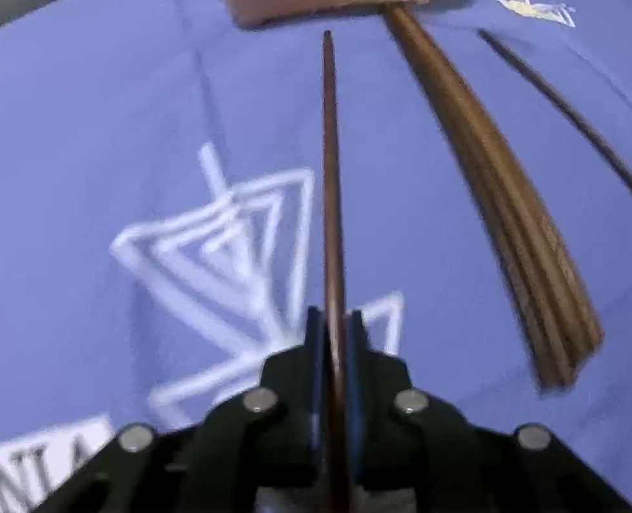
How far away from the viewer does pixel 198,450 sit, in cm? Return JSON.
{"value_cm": 6.5}
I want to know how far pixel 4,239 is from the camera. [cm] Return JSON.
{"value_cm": 14.2}
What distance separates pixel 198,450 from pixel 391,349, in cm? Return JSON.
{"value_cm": 7.6}
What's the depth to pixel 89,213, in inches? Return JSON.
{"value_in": 5.8}
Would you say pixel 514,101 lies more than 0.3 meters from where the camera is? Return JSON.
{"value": false}
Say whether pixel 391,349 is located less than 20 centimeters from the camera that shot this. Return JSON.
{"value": true}
